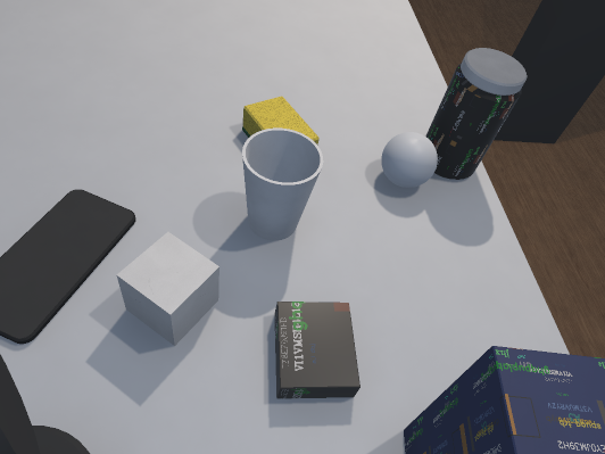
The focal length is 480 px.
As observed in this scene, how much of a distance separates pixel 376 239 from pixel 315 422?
212mm

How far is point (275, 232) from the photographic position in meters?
0.499

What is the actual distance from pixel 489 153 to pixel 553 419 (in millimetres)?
1929

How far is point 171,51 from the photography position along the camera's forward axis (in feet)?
2.279

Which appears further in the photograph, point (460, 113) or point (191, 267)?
point (460, 113)

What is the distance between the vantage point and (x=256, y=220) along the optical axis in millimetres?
491

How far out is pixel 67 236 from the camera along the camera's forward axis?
1.542 feet

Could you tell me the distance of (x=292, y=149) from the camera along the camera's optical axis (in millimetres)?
488

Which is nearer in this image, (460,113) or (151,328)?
(151,328)

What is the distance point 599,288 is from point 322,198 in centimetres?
150.3

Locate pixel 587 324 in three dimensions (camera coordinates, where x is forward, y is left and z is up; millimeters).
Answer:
(1541, -929, -318)

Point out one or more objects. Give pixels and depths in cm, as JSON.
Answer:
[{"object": "block", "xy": [170, 287], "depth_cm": 39.6}, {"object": "ball", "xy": [409, 159], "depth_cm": 54.3}, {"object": "cup", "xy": [279, 164], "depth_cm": 50.3}, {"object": "jar", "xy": [474, 110], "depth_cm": 52.7}]

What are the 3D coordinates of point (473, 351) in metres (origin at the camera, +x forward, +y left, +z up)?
(0.466, -0.167, -0.121)

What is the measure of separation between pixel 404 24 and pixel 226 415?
73.3 centimetres

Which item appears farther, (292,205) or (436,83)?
(436,83)

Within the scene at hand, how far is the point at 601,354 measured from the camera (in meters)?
1.479

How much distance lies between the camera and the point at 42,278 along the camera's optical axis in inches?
17.30

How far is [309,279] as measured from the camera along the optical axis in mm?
490
